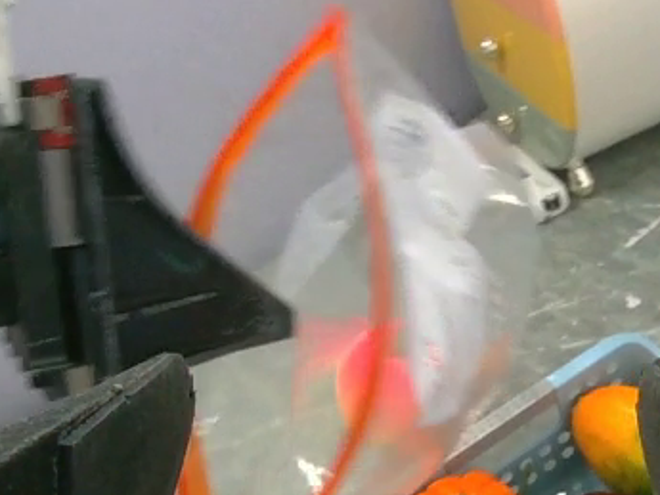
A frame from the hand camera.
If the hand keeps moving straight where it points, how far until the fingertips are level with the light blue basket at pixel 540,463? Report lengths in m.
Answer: 0.131 m
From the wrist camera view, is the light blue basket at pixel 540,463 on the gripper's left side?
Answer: no
